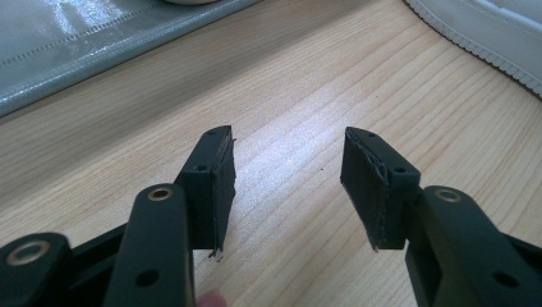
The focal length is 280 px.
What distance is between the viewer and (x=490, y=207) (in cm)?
14.6

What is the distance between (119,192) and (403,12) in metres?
0.227

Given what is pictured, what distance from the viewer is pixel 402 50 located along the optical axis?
0.626 feet

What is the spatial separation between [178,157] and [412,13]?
203 mm

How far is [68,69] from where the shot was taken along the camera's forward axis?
0.139m

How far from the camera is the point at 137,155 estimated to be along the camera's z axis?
0.133 m

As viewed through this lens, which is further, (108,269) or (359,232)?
(359,232)

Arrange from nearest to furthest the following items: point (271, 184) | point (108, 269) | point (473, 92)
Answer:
point (108, 269)
point (271, 184)
point (473, 92)

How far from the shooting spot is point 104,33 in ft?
0.510

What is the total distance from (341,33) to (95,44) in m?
0.151

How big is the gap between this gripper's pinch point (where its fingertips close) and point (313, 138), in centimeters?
4.6

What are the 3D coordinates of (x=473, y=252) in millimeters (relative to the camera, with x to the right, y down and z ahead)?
(40, 20, 54)

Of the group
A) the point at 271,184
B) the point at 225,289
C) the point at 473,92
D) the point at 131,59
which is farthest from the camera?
the point at 473,92

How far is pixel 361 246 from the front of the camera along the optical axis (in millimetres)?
128

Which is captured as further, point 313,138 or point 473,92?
point 473,92

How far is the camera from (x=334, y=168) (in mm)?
144

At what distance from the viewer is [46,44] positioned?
0.149 m

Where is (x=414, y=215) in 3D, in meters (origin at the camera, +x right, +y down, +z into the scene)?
(0.040, 0.017, 0.076)

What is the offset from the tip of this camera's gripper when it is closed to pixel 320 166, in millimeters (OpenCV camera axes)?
(21, 11, 35)

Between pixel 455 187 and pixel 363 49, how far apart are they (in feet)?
0.338

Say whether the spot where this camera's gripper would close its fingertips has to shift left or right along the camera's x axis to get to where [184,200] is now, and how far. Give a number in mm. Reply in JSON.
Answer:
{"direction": "left", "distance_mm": 27}

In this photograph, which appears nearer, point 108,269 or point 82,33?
point 108,269

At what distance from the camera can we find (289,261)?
0.121 meters

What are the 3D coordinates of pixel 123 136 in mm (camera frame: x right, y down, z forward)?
(-73, -9, 136)

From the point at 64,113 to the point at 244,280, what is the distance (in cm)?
11.9

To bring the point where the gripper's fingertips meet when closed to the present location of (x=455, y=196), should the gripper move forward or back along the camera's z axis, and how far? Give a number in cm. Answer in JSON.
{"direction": "back", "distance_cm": 3.6}

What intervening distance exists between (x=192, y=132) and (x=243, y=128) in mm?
26
